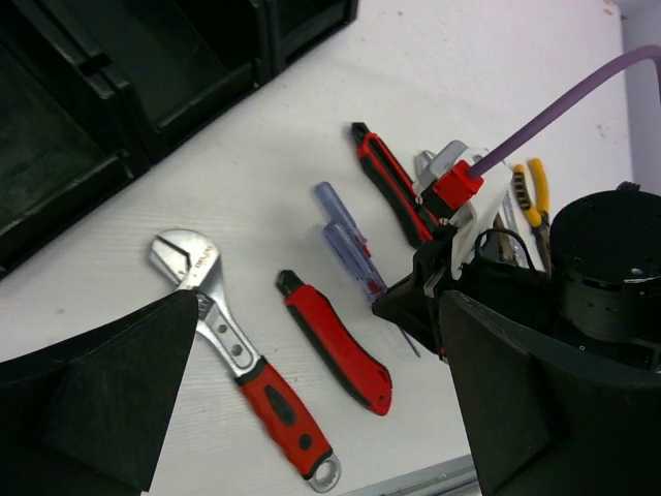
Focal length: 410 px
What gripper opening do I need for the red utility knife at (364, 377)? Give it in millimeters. Around 30 millimeters
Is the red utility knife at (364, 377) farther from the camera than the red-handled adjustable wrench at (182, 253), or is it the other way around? The red utility knife
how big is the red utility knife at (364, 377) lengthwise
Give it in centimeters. Around 15.6 centimeters
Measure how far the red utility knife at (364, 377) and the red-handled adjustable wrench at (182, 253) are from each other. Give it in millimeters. Around 186 millimeters
